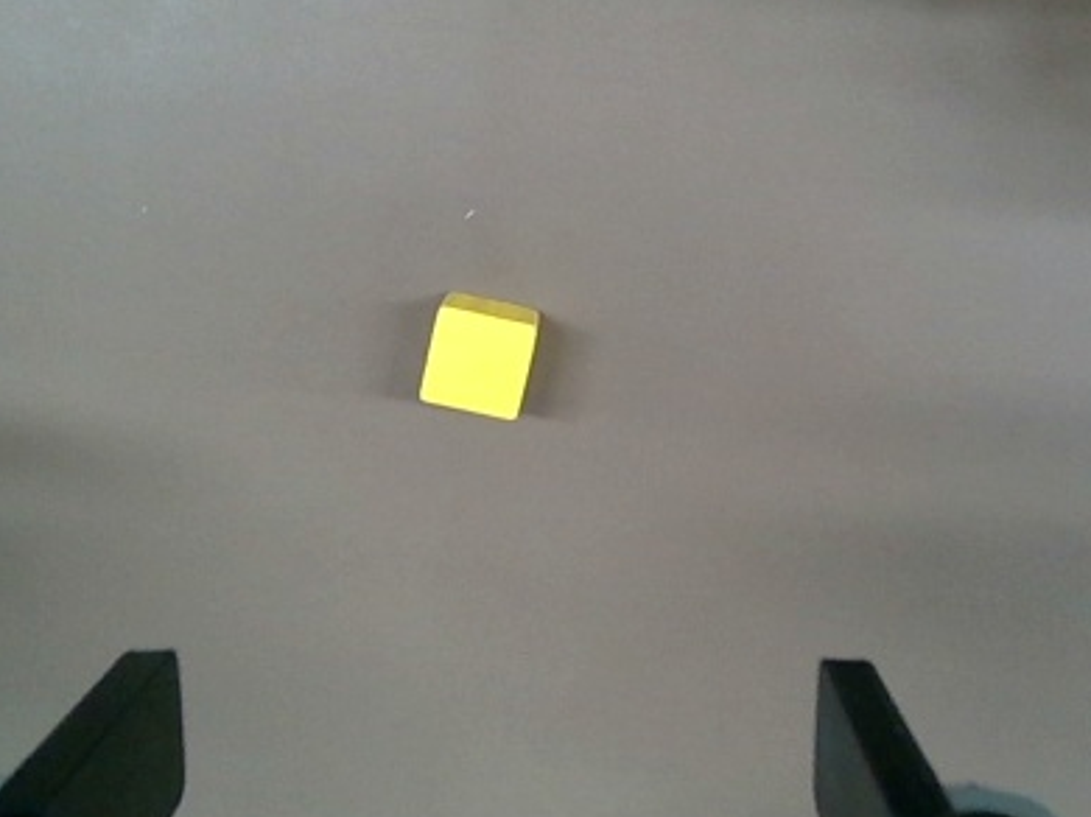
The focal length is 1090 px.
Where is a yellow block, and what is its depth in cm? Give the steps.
Pixel: (482, 342)
Edge pixels: (432, 345), (530, 366)
Size in the image = sqrt((530 - 432)^2 + (366 - 345)^2) = 100 px
Physical size ≈ 4.9 cm
Depth = focal length * physical size / size in the image = 1090 * 4.9 / 100 = 53.4 cm
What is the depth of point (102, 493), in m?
0.602
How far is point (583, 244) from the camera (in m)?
0.579
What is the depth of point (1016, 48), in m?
0.561
